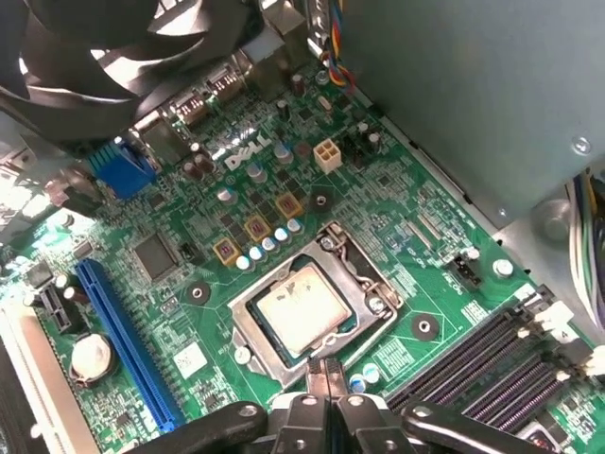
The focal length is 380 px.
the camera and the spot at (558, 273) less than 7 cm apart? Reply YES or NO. NO.
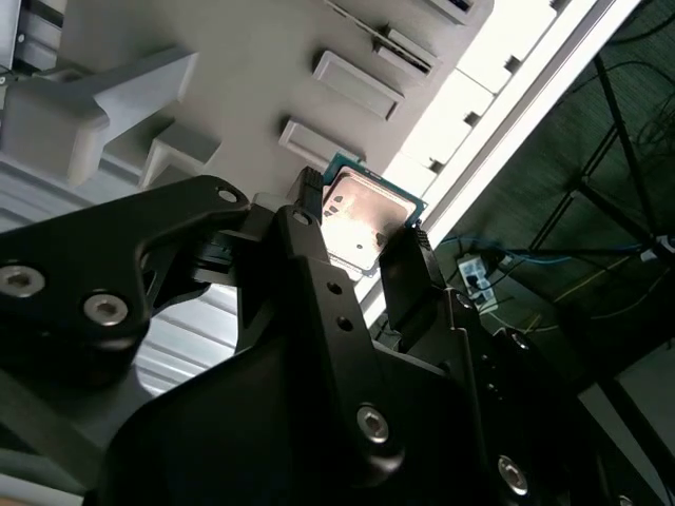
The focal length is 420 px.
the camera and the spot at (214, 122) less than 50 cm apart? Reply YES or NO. YES.
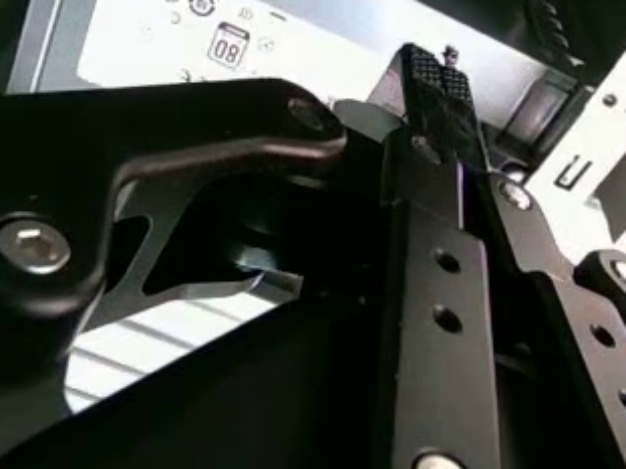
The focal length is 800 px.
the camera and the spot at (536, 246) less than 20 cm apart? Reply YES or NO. YES.
